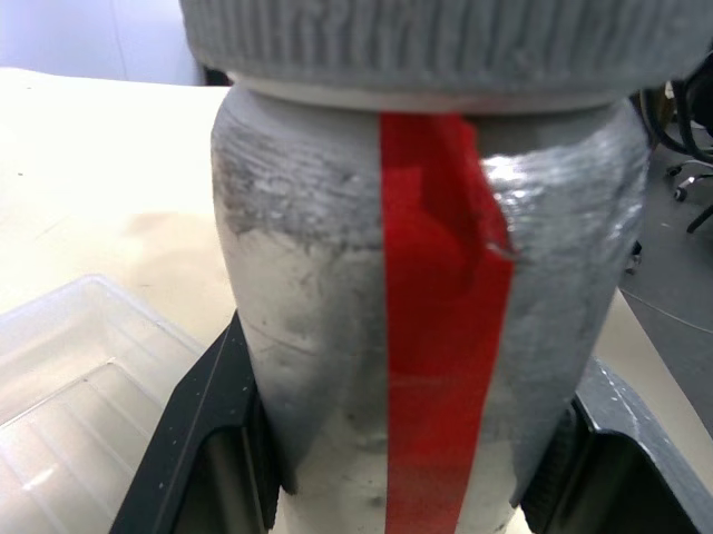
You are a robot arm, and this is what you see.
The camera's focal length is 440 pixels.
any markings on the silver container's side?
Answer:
Yes, a red vertical strip runs down its side.
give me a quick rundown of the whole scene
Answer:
A silver container with a ridged grey cap and a red strip fills the middle of the view, between black gripper fingers. A clear plastic tray sits on a pale tabletop to the left. Grey floor, dark cables and what look like chair wheels show in the background on the right.
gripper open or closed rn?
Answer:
Partly open, around a container
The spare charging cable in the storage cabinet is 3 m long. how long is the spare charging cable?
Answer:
3 m
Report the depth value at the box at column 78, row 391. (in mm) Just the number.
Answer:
223
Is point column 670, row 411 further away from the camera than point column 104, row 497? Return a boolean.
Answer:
true
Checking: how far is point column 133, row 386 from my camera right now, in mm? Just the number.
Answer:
225
